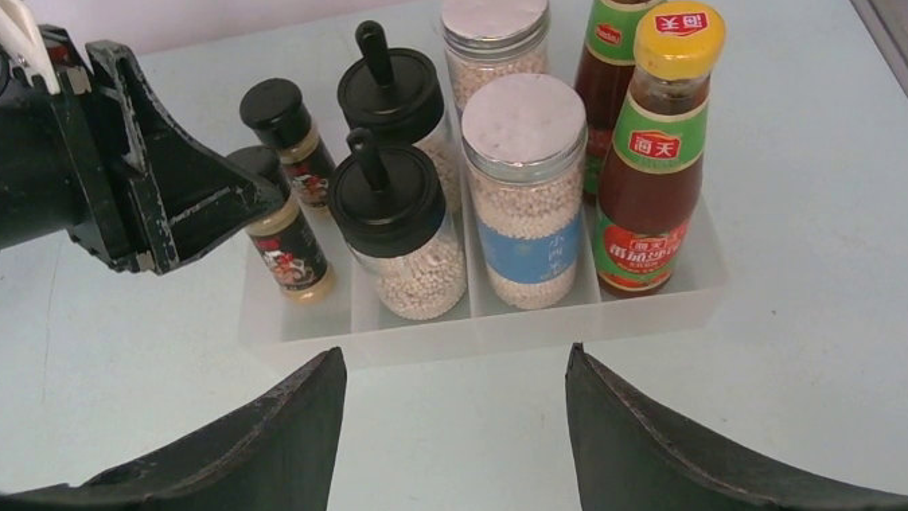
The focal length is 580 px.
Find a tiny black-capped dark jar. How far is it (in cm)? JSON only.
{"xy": [281, 236], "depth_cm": 34.8}
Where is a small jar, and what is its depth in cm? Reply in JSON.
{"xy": [523, 117], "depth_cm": 26.4}
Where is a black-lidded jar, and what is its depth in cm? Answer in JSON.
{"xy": [275, 112], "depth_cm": 35.4}
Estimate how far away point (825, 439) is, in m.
0.327
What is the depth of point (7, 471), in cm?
39.7
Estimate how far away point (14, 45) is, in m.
0.213
